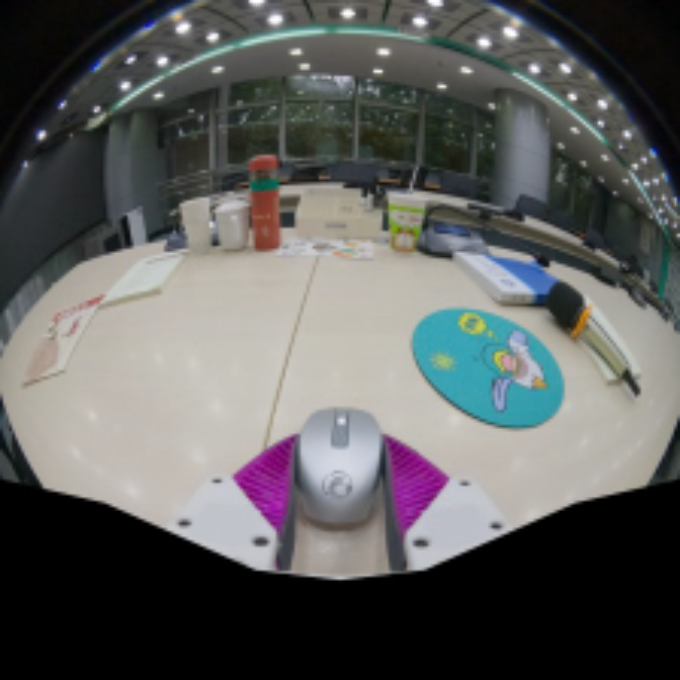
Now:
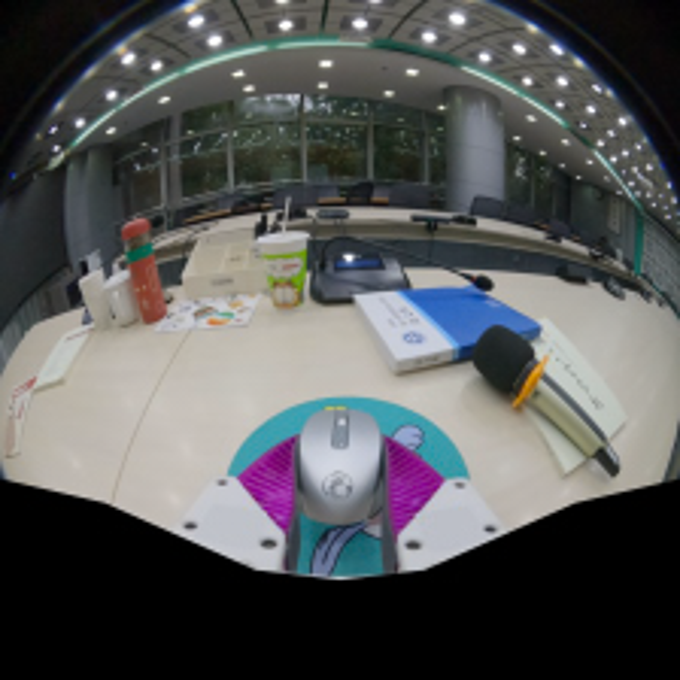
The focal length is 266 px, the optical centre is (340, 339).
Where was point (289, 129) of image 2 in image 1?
[338, 108]
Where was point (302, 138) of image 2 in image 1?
[354, 118]
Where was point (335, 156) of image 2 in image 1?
[381, 139]
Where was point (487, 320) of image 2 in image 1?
[551, 281]
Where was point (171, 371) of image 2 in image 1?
[317, 282]
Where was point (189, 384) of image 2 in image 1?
[342, 290]
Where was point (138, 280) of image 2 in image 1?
[261, 209]
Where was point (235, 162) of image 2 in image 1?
[286, 134]
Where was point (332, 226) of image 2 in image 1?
hidden
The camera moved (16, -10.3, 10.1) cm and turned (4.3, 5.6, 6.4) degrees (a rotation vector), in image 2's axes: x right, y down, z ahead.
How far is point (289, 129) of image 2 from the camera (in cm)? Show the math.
Match in image 1: (338, 108)
Lens distortion: too large to triangulate
Depth by eye ~ 369.4 cm
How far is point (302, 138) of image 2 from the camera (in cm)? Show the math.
Match in image 1: (354, 118)
Lens distortion: too large to triangulate
Depth by eye ~ 383.9 cm
